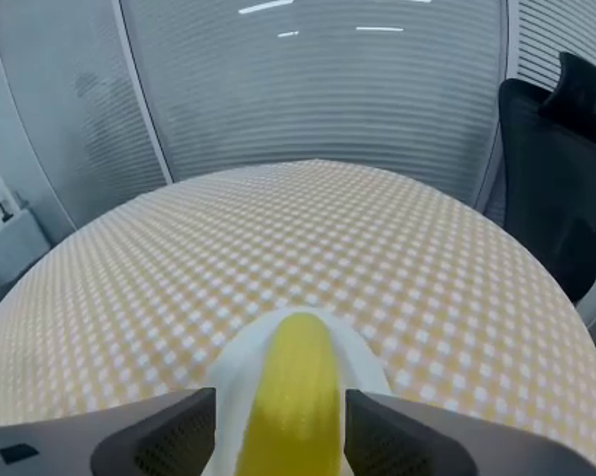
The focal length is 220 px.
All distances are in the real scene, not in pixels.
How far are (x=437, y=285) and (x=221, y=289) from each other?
0.224 meters

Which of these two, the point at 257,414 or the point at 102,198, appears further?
the point at 102,198

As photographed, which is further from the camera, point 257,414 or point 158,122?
point 158,122

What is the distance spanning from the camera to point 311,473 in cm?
5.9

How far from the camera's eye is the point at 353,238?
0.278m

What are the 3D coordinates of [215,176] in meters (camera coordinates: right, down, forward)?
(-0.222, -0.176, 0.584)

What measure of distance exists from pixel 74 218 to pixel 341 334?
178.9 centimetres

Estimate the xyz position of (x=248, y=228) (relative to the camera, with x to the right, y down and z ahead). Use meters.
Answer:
(-0.071, -0.015, 0.318)

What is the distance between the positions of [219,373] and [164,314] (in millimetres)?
106

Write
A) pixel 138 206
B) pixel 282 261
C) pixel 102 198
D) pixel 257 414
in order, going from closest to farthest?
1. pixel 257 414
2. pixel 282 261
3. pixel 138 206
4. pixel 102 198

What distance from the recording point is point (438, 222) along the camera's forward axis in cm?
30.4

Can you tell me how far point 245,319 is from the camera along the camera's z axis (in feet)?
0.596

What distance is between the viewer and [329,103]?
574 mm

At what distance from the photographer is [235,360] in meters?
0.136

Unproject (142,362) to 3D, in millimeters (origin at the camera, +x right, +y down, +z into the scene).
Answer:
(-137, 105, 144)

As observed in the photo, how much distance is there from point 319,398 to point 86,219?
5.475 feet

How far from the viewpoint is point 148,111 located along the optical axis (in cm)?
64.6

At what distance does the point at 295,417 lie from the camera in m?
0.079

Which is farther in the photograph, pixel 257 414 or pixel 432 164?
pixel 432 164

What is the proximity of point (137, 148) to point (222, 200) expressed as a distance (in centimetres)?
64.1

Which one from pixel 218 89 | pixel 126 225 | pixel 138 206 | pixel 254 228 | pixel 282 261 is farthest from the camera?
pixel 218 89

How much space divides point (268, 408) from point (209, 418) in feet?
0.093

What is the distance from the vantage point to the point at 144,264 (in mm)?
267
